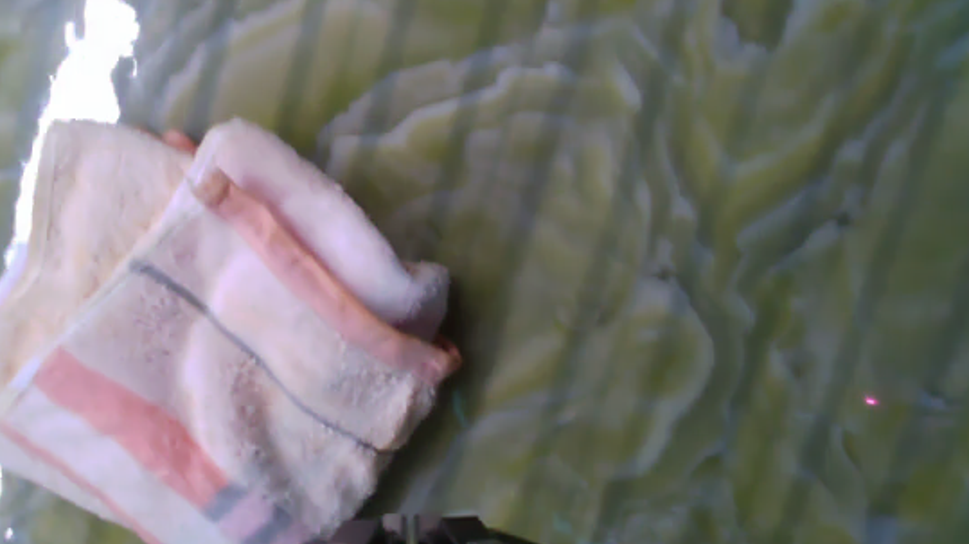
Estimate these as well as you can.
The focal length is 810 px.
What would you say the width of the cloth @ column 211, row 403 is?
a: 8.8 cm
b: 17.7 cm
b: 17.7 cm
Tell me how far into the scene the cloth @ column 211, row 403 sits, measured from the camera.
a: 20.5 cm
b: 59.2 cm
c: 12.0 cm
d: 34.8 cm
d: 34.8 cm
